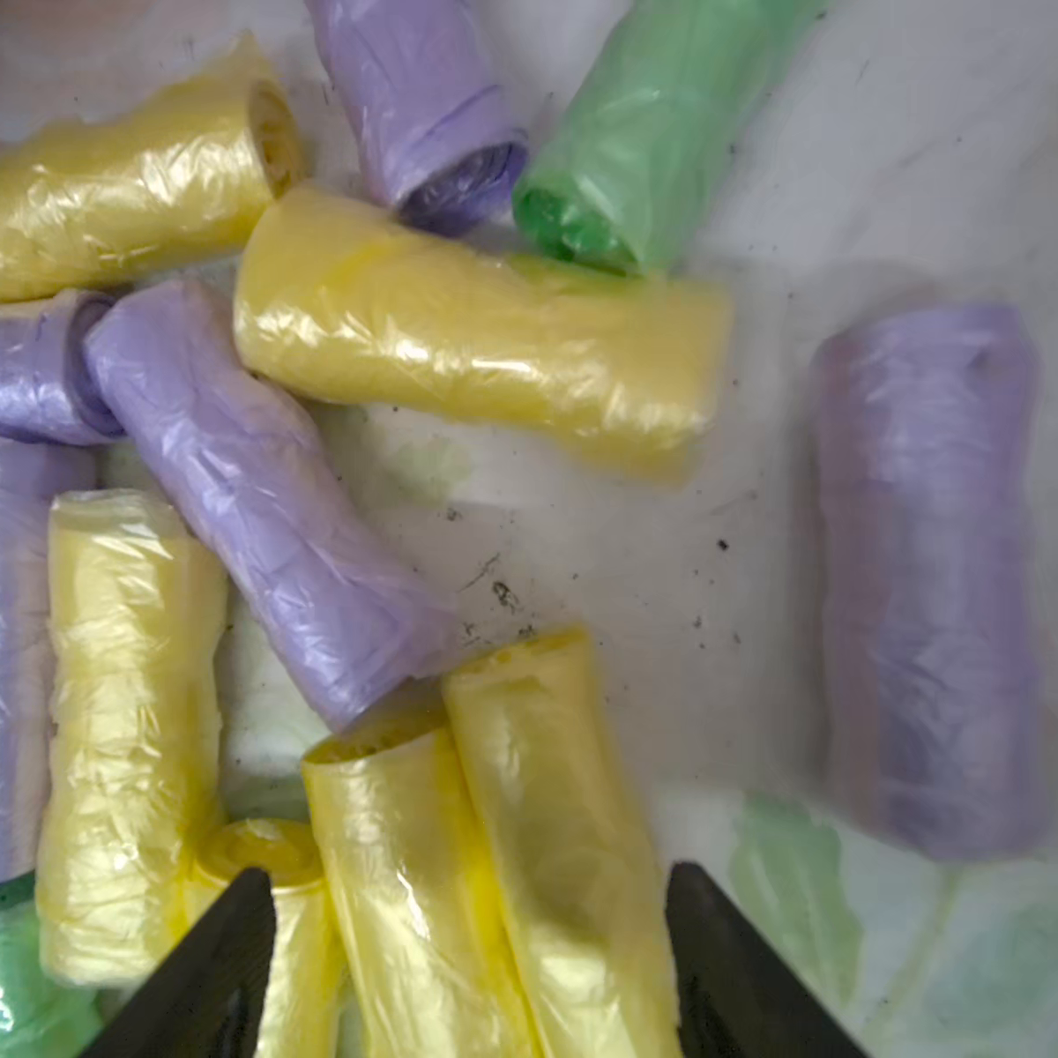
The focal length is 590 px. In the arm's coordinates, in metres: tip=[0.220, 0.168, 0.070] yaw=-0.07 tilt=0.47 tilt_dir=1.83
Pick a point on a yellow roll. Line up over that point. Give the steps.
Yellow roll: at (104, 204)
Spot straight below the gripper: (494, 809)
Error right in the image ≈ -0.091 m
Error up in the image ≈ 0.125 m
Image right, in the arm's axes = (cos(yaw), sin(yaw)) = (cos(-0.07), sin(-0.07)) = (0.998, -0.070)
Image up, in the arm's axes = (-sin(yaw), cos(yaw)) = (0.070, 0.998)
Move = error right * image right + error up * image up = -0.091 * (0.998, -0.070) + 0.125 * (0.070, 0.998) = (-0.082, 0.131) m
New position = tip + move = (0.220, 0.168) + (-0.082, 0.131) = (0.138, 0.299) m
Distance to move = sqrt((-0.082)^2 + 0.131^2) = 0.155 m
Lined up to begin with (within 0.02 m)? 0.155 >= 0.02, so no
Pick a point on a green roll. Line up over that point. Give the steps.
Green roll: at (615, 189)
Spot straight below the gripper: (494, 809)
Error right in the image ≈ 0.024 m
Error up in the image ≈ 0.117 m
Image right, in the arm's axes = (cos(yaw), sin(yaw)) = (cos(-0.07), sin(-0.07)) = (0.998, -0.070)
Image up, in the arm's axes = (-sin(yaw), cos(yaw)) = (0.070, 0.998)
Move = error right * image right + error up * image up = 0.024 * (0.998, -0.070) + 0.117 * (0.070, 0.998) = (0.032, 0.115) m
New position = tip + move = (0.220, 0.168) + (0.032, 0.115) = (0.252, 0.283) m
Distance to move = sqrt(0.032^2 + 0.115^2) = 0.119 m
Lined up to begin with (within 0.02 m)? 0.119 >= 0.02, so no
